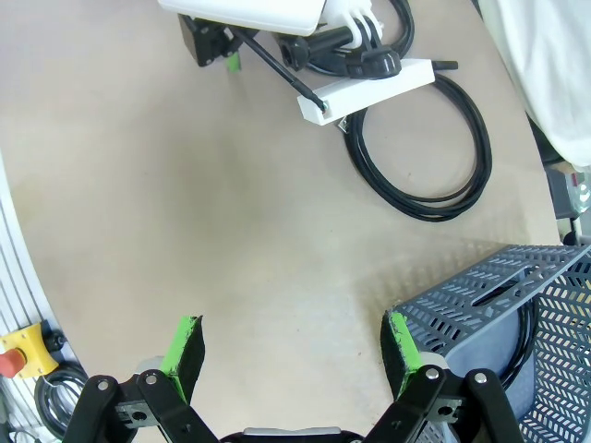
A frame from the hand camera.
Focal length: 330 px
[request] what depth is the basket at <480, 295> at
Round it.
[reply] ~25 cm
[request] Report the depth value at the spot at <100, 144>. Round it.
[reply] ~27 cm
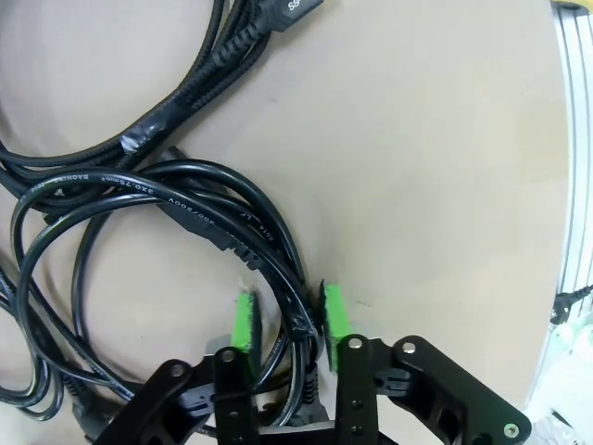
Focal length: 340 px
[request] what depth is the spot at <354, 261> at
Round it.
[reply] ~16 cm
[request] Report the depth value at the spot at <488, 90>. Round it.
[reply] ~13 cm
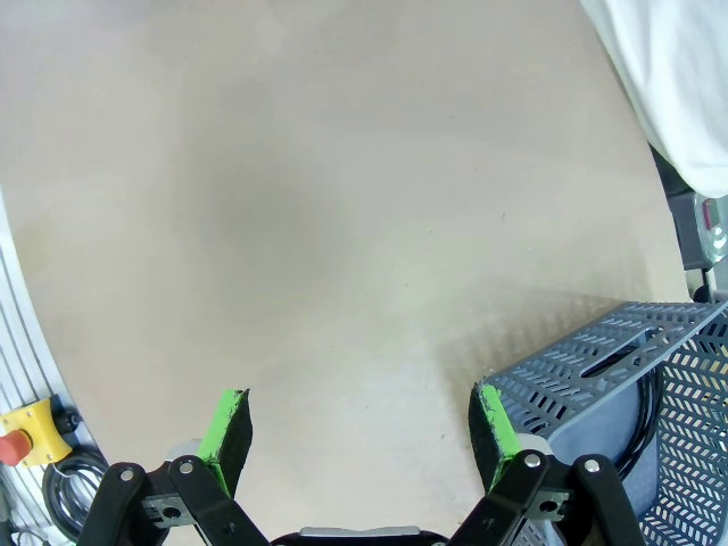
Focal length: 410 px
[request] what depth is the spot at <126, 387> at
Round it.
[reply] ~28 cm
[request] Report the depth value at the spot at <280, 162>. Round it.
[reply] ~29 cm
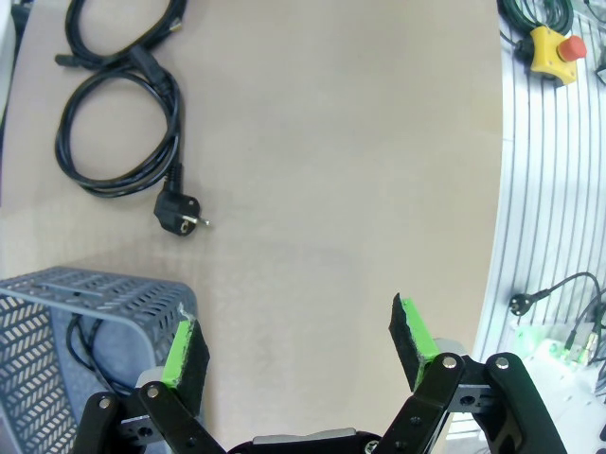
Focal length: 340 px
[request] what depth is the spot at <422, 411> at
Round it.
[reply] ~7 cm
[request] Report the depth value at the bare table at <360, 189>. Round it.
[reply] ~32 cm
